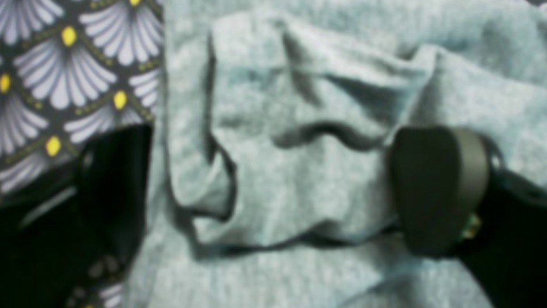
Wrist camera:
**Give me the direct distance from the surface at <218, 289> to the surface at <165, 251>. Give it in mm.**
Looks like 23 mm.

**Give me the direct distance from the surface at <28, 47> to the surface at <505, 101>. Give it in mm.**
Looks like 171 mm.

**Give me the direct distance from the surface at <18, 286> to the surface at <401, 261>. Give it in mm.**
Looks like 110 mm.

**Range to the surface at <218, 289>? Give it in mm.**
Approximately 106 mm.

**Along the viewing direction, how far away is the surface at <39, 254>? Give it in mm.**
It's 64 mm away.

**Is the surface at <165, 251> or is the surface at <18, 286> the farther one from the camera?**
I think the surface at <165, 251>.

